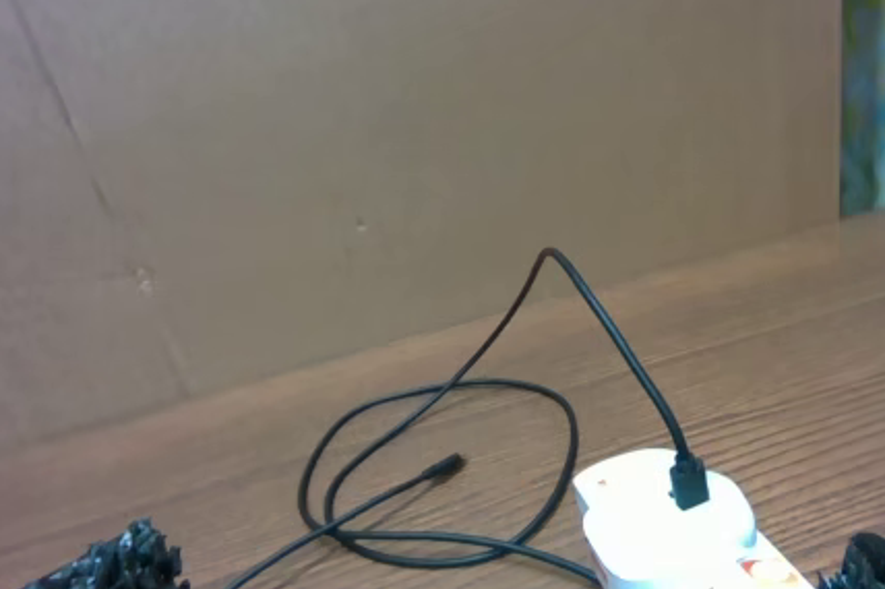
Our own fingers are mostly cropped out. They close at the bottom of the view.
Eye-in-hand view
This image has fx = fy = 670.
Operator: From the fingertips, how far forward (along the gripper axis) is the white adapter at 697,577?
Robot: 0.130 meters more.
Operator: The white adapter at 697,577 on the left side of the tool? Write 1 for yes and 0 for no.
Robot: 0
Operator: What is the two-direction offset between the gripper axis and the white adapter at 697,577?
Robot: Move 0.072 meters to the right and 0.135 meters down.
